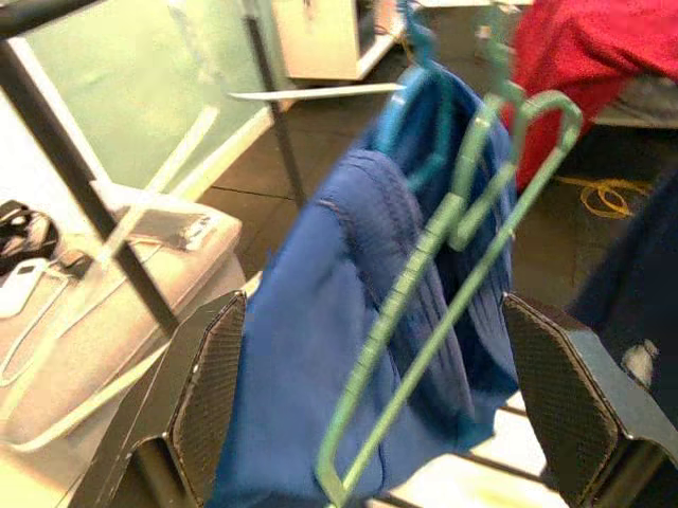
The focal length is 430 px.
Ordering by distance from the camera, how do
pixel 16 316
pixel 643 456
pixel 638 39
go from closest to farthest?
pixel 643 456 < pixel 16 316 < pixel 638 39

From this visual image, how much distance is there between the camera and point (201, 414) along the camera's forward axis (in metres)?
0.076

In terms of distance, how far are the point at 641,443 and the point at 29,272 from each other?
3.042 feet

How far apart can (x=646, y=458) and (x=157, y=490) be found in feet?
0.253

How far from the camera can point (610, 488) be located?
72 mm

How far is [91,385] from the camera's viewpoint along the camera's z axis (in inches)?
25.11

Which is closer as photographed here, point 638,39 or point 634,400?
point 634,400

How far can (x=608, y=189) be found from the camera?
119.4 cm

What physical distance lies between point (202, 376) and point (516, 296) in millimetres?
77

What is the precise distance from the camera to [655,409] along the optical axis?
71 mm

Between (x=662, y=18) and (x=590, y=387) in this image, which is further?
(x=662, y=18)

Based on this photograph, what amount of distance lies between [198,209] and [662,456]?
87.5 centimetres

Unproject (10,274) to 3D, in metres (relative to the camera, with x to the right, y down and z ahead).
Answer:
(-0.596, 0.050, 0.764)

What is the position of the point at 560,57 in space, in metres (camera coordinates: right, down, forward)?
(0.525, -0.452, 1.016)

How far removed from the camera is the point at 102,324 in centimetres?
67.9

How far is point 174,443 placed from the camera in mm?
67

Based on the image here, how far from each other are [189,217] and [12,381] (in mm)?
387

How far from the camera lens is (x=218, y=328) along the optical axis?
0.087 meters

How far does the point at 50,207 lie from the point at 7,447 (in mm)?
475

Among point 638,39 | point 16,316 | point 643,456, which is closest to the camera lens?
point 643,456

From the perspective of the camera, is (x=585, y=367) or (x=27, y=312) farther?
(x=27, y=312)

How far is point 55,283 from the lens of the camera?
751 millimetres

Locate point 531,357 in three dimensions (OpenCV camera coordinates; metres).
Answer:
(0.043, 0.025, 0.096)
